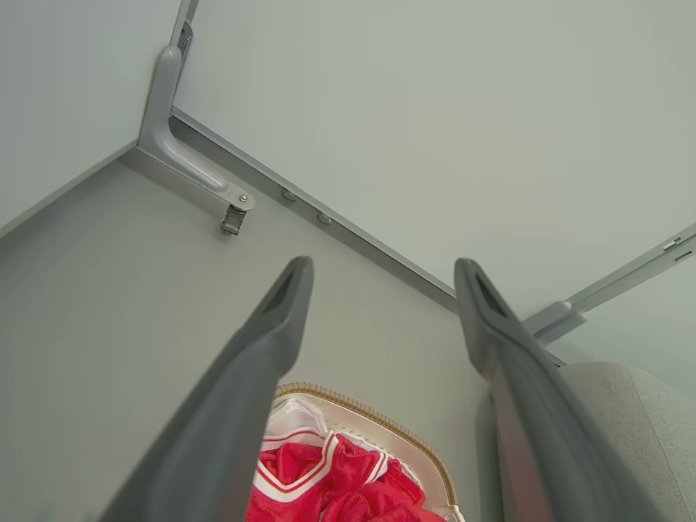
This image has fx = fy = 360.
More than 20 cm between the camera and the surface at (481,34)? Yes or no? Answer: yes
